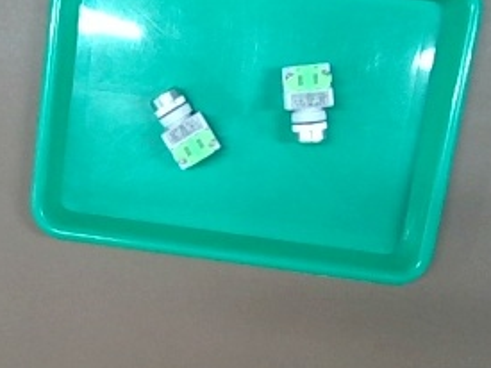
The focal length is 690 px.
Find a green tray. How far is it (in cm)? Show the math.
Location: (154, 13)
Endpoints: (44, 79), (455, 131)
Span in the image = sqrt((455 - 44)^2 + (131 - 79)^2) = 414 px
True span: about 33.3 cm
Distance = focal length * true span / span in the image = 690 * 33.3 / 414 = 55.5 cm
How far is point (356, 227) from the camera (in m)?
0.595
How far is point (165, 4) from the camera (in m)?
0.566
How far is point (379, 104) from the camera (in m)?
0.575
